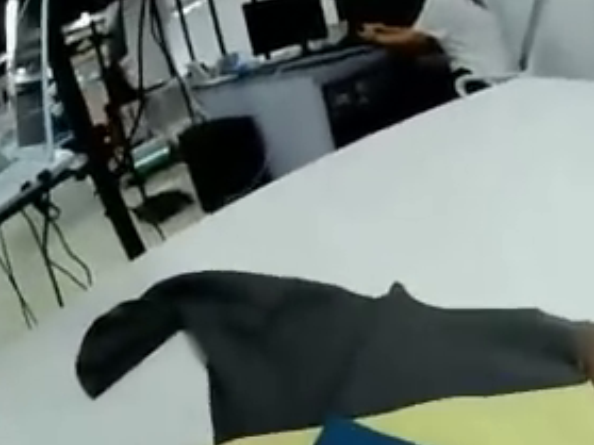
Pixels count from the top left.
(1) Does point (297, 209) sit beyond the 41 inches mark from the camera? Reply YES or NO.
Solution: NO
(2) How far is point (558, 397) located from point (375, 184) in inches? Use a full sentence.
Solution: The segment joining point (558, 397) and point (375, 184) has a length of 12.8 inches.
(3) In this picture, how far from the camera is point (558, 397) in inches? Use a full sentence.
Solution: Seen from the camera, point (558, 397) lies at a depth of 6.7 inches.
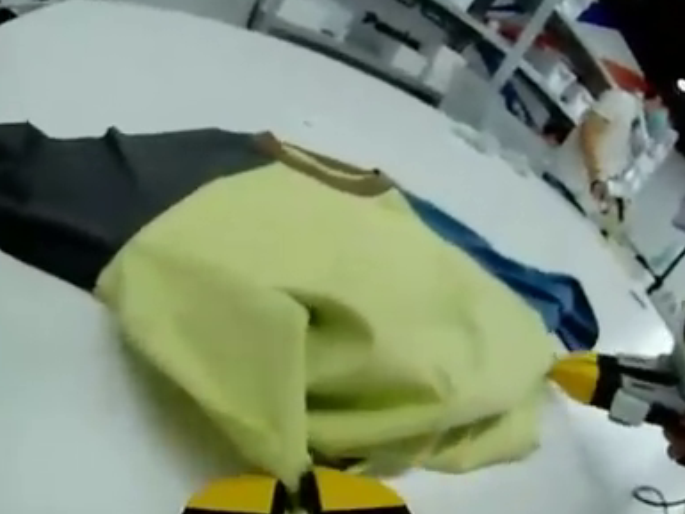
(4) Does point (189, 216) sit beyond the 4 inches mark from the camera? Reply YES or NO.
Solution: YES
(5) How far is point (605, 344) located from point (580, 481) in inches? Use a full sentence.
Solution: The segment joining point (605, 344) and point (580, 481) has a length of 12.9 inches.
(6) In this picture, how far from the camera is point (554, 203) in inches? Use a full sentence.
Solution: Seen from the camera, point (554, 203) lies at a depth of 44.3 inches.
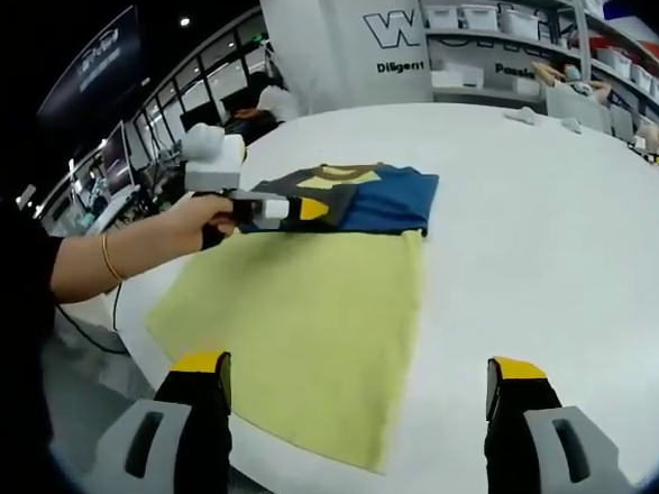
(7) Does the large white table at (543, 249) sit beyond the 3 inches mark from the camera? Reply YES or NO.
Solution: YES
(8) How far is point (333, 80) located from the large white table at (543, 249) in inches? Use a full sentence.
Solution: The segment joining point (333, 80) and the large white table at (543, 249) has a length of 103.2 inches.
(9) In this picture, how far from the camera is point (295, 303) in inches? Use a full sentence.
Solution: Seen from the camera, point (295, 303) lies at a depth of 9.4 inches.
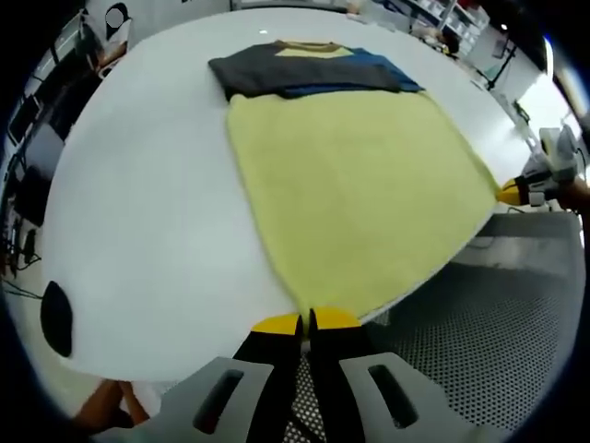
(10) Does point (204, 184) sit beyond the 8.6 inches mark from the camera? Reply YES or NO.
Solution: NO
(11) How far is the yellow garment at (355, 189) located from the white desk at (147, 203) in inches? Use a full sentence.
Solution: The segment joining the yellow garment at (355, 189) and the white desk at (147, 203) has a length of 7.1 inches.
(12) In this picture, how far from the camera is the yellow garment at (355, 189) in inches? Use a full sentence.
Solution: Seen from the camera, the yellow garment at (355, 189) lies at a depth of 6.2 inches.
